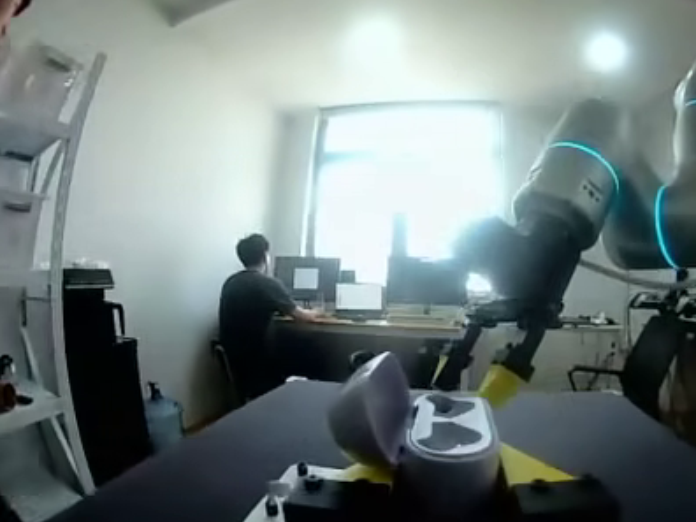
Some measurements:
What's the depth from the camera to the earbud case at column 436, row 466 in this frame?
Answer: About 7.7 cm.
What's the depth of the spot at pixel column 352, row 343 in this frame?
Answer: About 226.4 cm.
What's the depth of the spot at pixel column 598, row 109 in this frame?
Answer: About 32.8 cm.
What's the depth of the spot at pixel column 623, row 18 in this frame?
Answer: About 132.5 cm.
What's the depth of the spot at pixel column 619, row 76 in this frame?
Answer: About 183.9 cm.
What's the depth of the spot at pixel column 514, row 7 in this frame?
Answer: About 157.1 cm.
